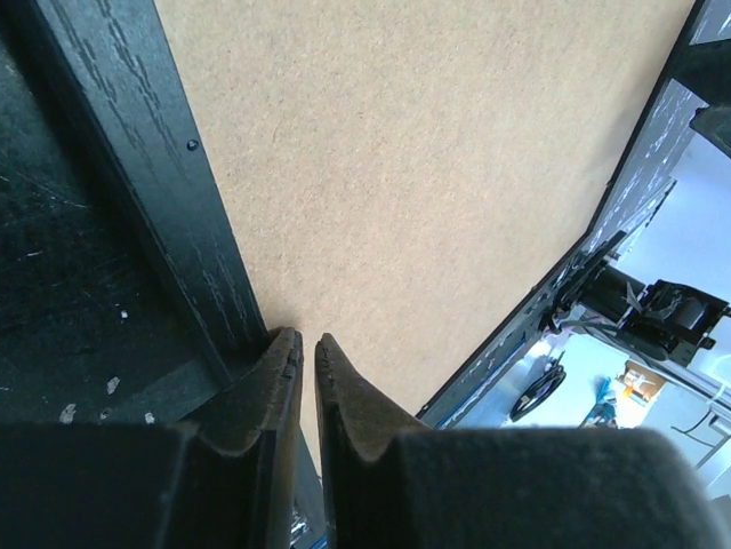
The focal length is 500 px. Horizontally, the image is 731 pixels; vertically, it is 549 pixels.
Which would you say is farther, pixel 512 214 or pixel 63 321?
pixel 512 214

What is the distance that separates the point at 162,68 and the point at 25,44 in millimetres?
19

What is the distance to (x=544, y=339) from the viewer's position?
28.65 inches

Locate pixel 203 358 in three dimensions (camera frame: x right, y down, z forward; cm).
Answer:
(-4.7, 2.4, 13.9)

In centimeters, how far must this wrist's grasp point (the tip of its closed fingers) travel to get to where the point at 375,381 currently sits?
10.6

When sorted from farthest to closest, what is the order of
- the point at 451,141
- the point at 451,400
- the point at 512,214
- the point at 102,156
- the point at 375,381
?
the point at 451,400 → the point at 512,214 → the point at 375,381 → the point at 451,141 → the point at 102,156

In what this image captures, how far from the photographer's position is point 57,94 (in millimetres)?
72

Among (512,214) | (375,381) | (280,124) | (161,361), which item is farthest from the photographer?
(512,214)

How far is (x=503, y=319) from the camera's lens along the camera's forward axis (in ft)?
1.36

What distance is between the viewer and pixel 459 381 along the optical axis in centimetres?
42.6

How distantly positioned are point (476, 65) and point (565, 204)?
22.1 centimetres

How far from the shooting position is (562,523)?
0.03 metres

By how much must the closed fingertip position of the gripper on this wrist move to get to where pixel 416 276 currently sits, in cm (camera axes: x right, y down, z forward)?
(3.9, -1.8, 6.6)

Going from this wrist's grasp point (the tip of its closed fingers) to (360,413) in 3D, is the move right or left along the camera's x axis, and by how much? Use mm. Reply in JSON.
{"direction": "right", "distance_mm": 17}

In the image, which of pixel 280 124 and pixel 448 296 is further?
pixel 448 296

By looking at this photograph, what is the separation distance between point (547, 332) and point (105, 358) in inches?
25.32

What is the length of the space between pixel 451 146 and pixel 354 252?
0.05m

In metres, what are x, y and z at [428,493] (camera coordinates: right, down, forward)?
(0.004, 0.014, 0.032)

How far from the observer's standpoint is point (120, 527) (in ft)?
0.09

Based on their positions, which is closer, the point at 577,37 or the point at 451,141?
the point at 451,141

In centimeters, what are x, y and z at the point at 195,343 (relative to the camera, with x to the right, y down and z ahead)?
(-4.5, 1.8, 12.6)

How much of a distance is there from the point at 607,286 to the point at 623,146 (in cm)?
31.4

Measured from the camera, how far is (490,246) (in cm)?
27.2

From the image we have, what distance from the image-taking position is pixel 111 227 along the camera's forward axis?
3.67 inches

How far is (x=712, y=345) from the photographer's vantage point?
0.59m

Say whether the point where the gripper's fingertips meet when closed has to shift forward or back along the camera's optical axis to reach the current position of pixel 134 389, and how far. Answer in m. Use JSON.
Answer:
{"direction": "back", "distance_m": 0.024}

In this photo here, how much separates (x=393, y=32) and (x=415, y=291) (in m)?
0.12
